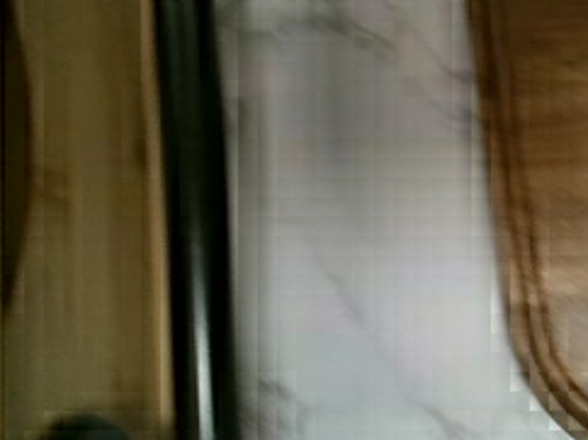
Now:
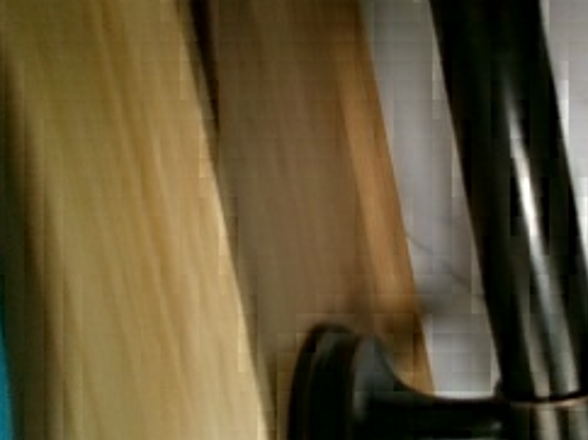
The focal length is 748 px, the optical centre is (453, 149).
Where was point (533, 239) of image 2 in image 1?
[202, 364]
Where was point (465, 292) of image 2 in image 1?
hidden
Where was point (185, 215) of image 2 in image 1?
out of view
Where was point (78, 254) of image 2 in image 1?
out of view
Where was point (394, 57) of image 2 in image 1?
hidden
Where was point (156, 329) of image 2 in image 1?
out of view
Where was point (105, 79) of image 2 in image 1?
out of view
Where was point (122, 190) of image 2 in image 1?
out of view
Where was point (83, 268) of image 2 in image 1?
out of view
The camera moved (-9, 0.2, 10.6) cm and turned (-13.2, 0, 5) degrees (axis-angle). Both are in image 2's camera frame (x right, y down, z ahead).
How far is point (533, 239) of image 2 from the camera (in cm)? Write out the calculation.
Same point in image 1: (202, 364)
Lens distortion: small
With the camera's turn undone = (202, 364) rotated by (13.2, 0, -5) degrees = (224, 206)
Disparity in x = 224 − 533 = -309 px
Pixels from centre = 224 − 453 = -229 px
Depth = (focal length × move right − pixels from centre × move ahead) / disparity = (748 × (-9) − (-229) × 10.6) / (-309) = (-6732 − (-2427.4)) / (-309) = -4304.6 / (-309) = 13.9 cm
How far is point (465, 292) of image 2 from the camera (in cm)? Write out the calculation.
Same point in image 1: hidden, so can't triangulate
Depth by eye ≈ 23.4 cm
